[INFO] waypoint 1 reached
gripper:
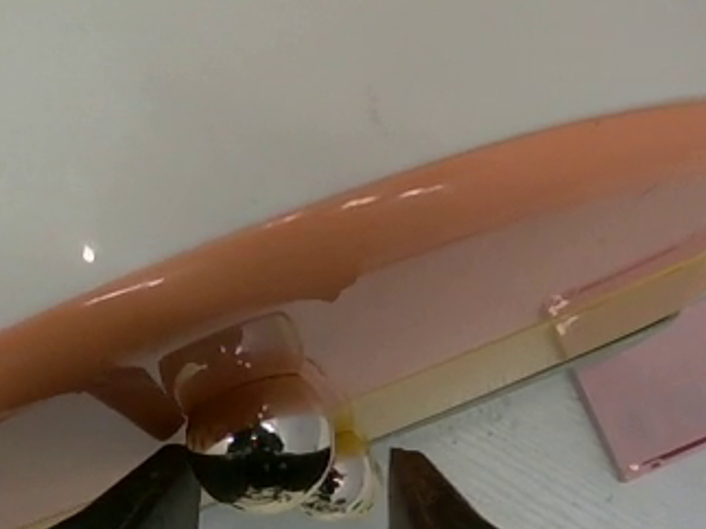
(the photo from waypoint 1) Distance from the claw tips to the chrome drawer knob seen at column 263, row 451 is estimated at 0.8 in.
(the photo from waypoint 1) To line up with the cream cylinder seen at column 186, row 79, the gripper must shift left.
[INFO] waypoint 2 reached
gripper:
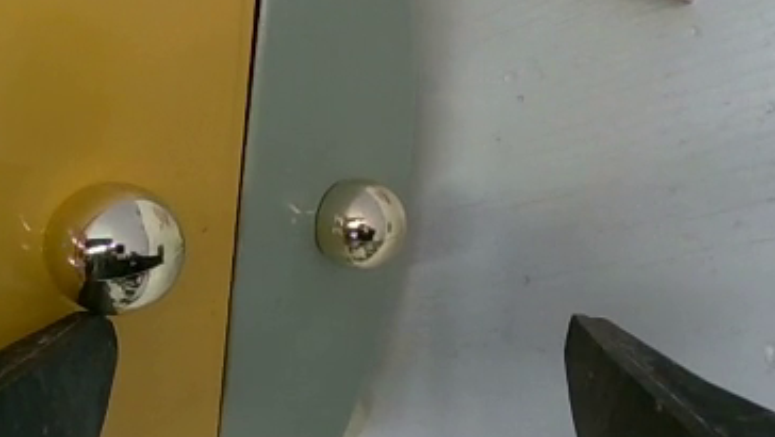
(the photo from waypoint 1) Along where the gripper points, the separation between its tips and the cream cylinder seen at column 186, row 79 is 0.3 in.
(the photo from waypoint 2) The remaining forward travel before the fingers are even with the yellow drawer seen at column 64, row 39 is 1.0 in.
